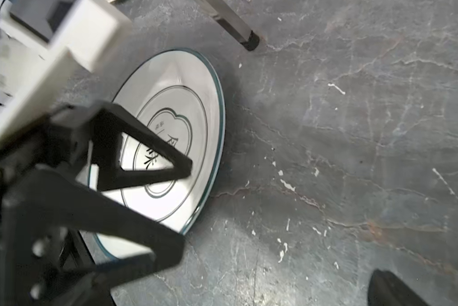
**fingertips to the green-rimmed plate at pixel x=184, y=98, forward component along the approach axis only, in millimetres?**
Around 232 mm to go.

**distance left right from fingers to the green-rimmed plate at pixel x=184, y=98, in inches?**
Maybe 2.1 in to the left.

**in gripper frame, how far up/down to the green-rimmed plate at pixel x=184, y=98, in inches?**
Move 1.7 in down.

